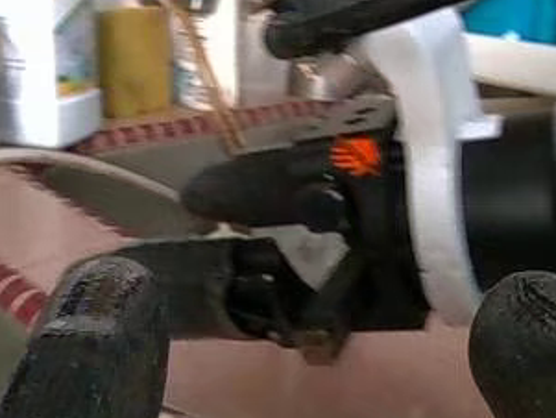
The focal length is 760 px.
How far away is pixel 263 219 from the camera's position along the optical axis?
0.714 feet

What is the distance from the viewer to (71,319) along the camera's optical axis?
0.081 metres

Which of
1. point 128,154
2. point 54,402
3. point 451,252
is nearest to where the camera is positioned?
point 54,402

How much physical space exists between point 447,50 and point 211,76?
526mm

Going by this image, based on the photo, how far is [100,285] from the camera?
9.2 cm

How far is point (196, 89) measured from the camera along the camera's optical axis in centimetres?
69.3

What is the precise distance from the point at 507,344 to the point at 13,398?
6.0 cm

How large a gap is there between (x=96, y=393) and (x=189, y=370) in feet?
0.730

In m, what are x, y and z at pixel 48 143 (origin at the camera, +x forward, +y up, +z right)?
(0.552, 0.049, -0.170)

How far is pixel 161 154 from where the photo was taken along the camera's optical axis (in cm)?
63.7

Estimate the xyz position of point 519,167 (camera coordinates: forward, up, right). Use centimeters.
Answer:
(17.1, 0.9, 5.5)

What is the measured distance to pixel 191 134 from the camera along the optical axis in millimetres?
662

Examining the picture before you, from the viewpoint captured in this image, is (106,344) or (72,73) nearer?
(106,344)

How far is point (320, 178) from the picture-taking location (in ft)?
0.654

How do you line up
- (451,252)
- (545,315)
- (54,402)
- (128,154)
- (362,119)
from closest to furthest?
(54,402) → (545,315) → (451,252) → (362,119) → (128,154)

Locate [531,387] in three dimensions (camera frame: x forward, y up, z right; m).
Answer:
(0.087, -0.021, 0.030)

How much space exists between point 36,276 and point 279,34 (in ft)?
0.764

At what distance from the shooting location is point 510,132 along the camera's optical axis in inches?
6.95

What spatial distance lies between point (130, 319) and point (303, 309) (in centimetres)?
12.5

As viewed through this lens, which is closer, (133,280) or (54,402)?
(54,402)

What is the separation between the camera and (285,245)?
8.52 inches

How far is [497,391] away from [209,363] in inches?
8.07
